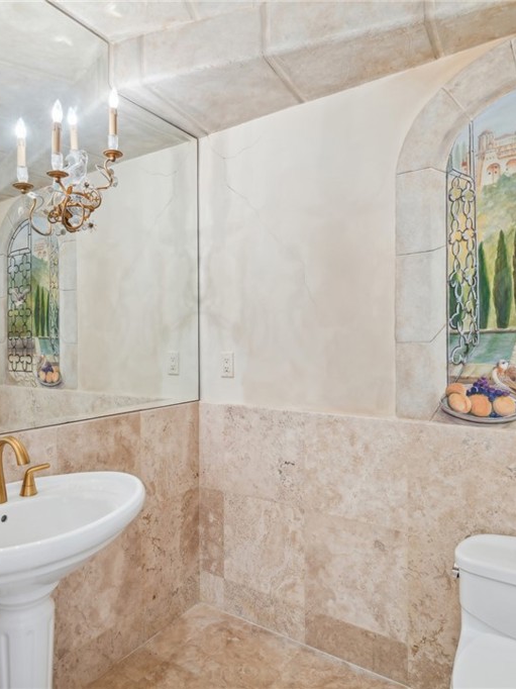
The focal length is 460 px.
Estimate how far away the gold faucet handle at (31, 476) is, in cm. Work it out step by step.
Endpoints: (40, 463), (23, 497)
Real span ≈ 11.7 cm
Span in pixels = √((40 - 23)² + (497 - 463)²) = 38 px
Depth = focal length · real span / span in pixels = 460 · 11.7 / 38 = 141.6 cm
